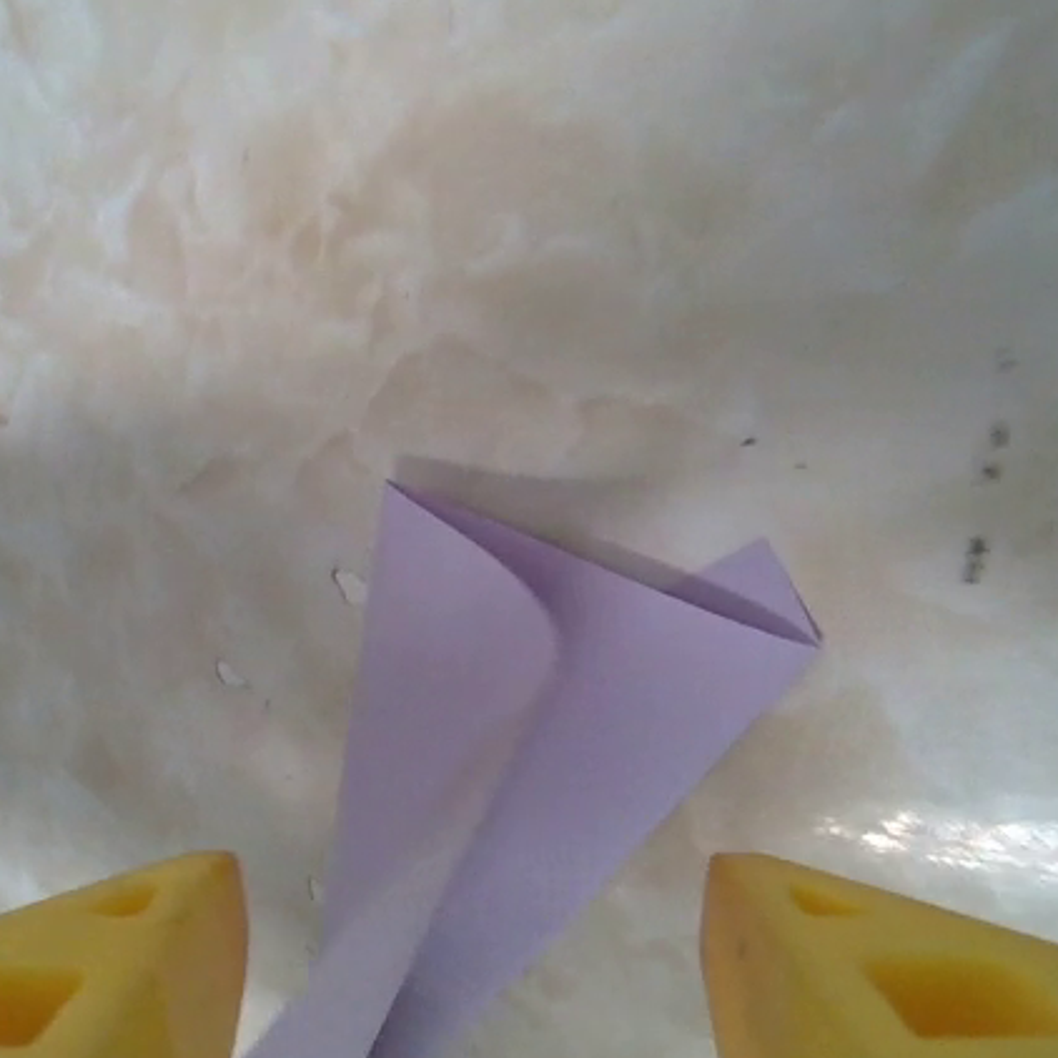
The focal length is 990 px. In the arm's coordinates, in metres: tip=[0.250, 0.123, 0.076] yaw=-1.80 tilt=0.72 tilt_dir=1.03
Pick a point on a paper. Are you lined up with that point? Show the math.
Paper: pixel (550, 700)
Where the gripper would land, going straight down: (774, 680)
Error right in the image ≈ -0.039 m
Error up in the image ≈ -0.013 m
Image right, in the arm's axes = (cos(yaw), sin(yaw)) = (cos(-1.80), sin(-1.80)) = (-0.227, -0.974)
Image up, in the arm's axes = (-sin(yaw), cos(yaw)) = (0.974, -0.227)
Move = error right × image right + error up × image up = -0.039 × (-0.227, -0.974) + (-0.013) × (0.974, -0.227) = (-0.004, 0.041) m
Goal = tip + move = (0.250, 0.123) + (-0.004, 0.041) = (0.246, 0.164) m
Length of the move = √((-0.004)² + 0.041²) = 0.041 m
Lined up (within 0.02 m)? 0.041 ≥ 0.02, so no
